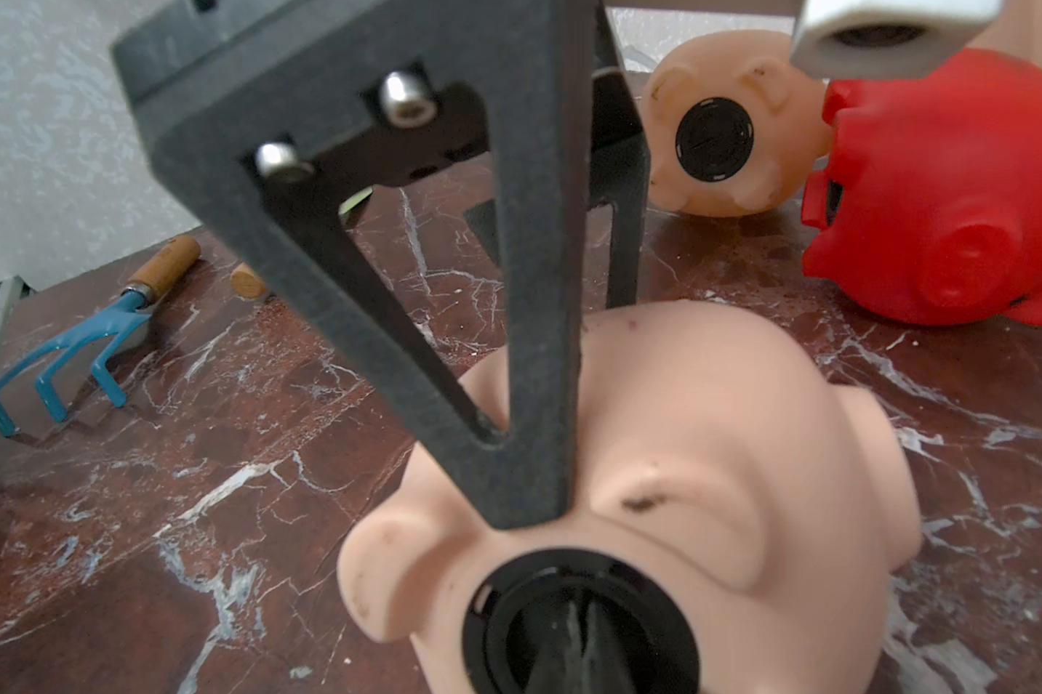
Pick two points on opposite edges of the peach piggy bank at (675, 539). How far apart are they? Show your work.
Actual size ~ 11.2 cm
Edge pixels: (347, 539), (920, 539)
Size in the image = 920 - 347 = 573 px
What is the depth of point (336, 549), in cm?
19.8
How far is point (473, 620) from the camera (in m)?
0.092
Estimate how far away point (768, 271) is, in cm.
28.9
